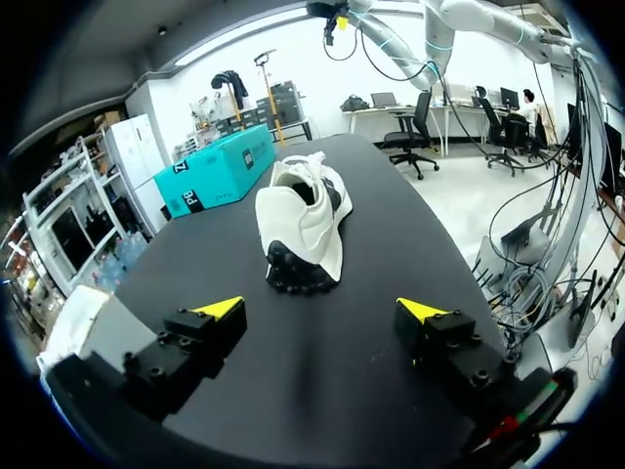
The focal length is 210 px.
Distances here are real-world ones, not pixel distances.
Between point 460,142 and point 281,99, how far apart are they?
122.62 inches

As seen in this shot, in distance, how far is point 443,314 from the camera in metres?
0.072

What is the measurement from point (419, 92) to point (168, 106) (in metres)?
4.411

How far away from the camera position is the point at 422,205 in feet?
1.044

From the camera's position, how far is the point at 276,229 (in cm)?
18.6

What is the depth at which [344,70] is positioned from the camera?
243.0cm

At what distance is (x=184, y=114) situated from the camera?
285.5cm

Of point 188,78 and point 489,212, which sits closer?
point 489,212

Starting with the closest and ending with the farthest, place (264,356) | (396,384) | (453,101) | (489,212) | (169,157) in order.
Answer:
(396,384)
(264,356)
(489,212)
(453,101)
(169,157)

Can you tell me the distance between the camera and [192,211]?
0.534m

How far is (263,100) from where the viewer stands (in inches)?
97.88

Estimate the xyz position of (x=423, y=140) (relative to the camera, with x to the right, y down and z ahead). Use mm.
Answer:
(1208, -1019, 1960)

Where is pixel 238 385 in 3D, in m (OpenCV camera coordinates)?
(-0.075, 0.148, 0.144)

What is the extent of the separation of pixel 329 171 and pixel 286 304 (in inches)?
9.41

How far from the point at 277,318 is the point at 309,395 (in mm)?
94

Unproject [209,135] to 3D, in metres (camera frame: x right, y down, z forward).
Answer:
(-1.982, -1.740, 3.132)

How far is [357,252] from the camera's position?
10.41 inches

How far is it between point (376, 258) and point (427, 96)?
238.5 cm

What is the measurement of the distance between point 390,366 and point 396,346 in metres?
0.021

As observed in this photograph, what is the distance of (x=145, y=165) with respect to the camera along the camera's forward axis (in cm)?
236.2

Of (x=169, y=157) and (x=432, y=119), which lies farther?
(x=169, y=157)

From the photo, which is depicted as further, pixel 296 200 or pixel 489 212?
pixel 489 212

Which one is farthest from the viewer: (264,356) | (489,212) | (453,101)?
(453,101)
